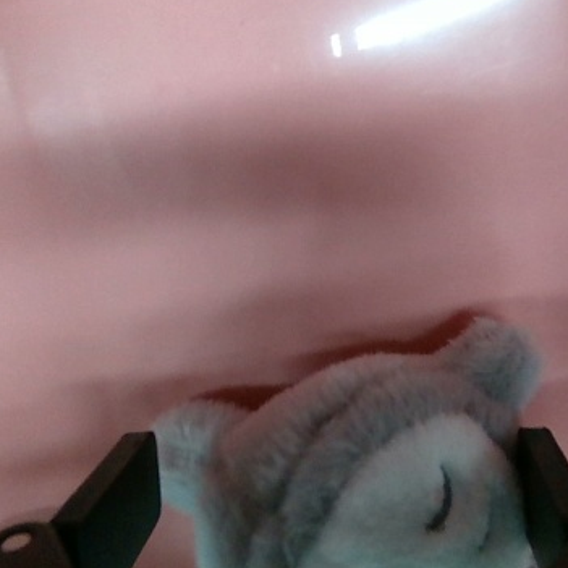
For the plush toy seen at <366, 486> to end up at the pink bin seen at <230, 102>, does it shift right or left?
(1) right
(2) left
2
To put the plush toy seen at <366, 486> at the pink bin seen at <230, 102>, which way in the frame must it move? Select up or down.
(1) down
(2) up
2
